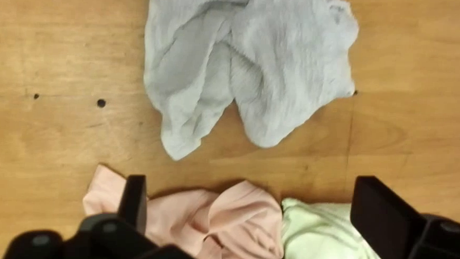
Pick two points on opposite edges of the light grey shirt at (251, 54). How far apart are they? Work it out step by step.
True size ≈ 22.1 cm
Edge pixels: (144, 83), (359, 26)
Size in pixels = √((359 - 144)² + (83 - 26)²) = 222 px
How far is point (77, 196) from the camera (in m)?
0.450
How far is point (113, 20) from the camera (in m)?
0.406
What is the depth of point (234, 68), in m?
0.402
